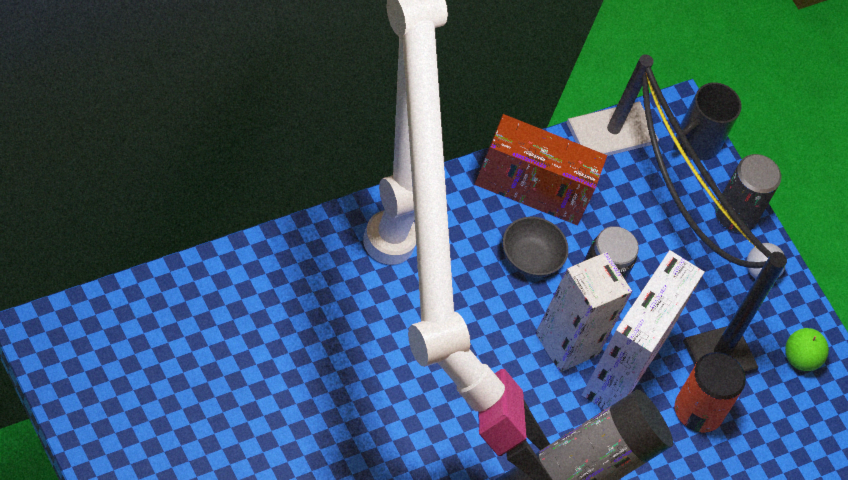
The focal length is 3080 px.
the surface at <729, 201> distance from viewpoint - 4.5 m
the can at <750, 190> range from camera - 4.4 m
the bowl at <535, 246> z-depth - 4.4 m
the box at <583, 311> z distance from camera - 4.2 m
